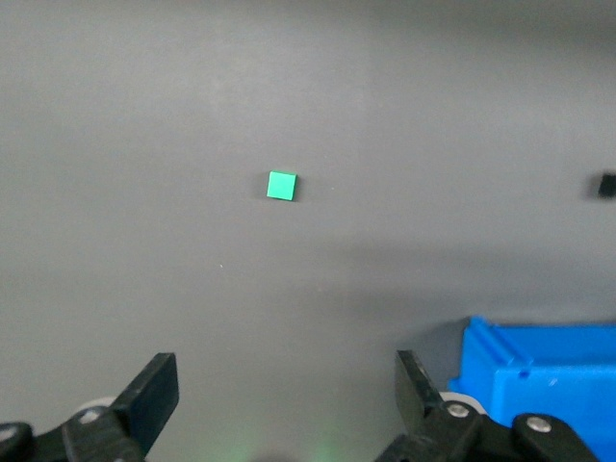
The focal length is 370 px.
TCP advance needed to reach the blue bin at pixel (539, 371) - 28.0 cm
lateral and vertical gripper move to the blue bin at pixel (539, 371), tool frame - 29.0 cm right, then 13.0 cm down
